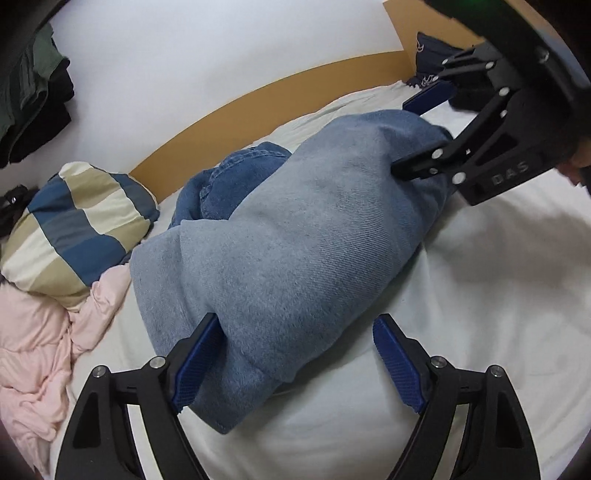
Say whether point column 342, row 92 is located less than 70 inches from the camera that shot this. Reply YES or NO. YES
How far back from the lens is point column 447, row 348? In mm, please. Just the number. 103
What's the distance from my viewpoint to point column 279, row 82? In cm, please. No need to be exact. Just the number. 76
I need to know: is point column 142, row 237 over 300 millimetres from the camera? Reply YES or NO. YES
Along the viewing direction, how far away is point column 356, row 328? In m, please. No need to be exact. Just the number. 0.14
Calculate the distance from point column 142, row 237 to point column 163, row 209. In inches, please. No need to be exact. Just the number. 9
